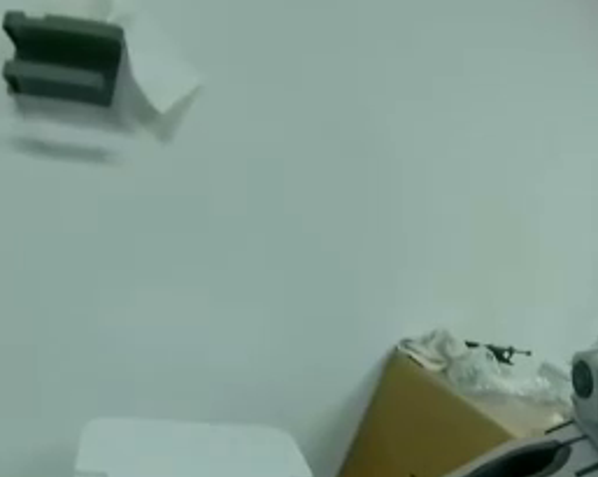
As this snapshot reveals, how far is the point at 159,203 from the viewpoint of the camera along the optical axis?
592mm

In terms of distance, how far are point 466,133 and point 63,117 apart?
87.1 centimetres

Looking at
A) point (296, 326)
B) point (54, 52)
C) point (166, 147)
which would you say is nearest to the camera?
point (54, 52)

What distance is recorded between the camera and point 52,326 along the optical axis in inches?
20.39

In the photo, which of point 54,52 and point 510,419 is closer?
point 54,52

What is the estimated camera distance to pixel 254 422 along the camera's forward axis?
2.454ft

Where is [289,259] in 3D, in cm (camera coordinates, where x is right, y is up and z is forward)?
(-1.8, -4.1, 72.5)

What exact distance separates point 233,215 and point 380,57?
45.3 cm

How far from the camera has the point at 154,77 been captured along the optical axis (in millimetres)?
543

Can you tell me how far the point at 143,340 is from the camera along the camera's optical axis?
602 millimetres

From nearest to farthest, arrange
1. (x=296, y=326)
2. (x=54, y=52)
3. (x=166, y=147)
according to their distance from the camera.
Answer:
1. (x=54, y=52)
2. (x=166, y=147)
3. (x=296, y=326)

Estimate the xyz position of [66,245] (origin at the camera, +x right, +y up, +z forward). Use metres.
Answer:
(-0.390, 0.007, 0.523)

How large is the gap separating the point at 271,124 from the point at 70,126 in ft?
1.136

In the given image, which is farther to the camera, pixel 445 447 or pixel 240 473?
pixel 445 447

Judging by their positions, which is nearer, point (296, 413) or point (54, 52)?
point (54, 52)

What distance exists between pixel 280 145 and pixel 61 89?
383 millimetres

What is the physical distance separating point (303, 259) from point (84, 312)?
44.5cm

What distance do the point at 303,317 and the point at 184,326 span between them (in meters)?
0.262

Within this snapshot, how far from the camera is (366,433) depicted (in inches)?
33.71

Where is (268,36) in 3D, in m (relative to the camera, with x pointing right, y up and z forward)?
(-0.041, 0.371, 0.640)

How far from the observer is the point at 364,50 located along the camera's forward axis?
0.731 metres

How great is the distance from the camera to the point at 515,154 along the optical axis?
99.9cm

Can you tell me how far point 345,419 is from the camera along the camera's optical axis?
88.0 cm
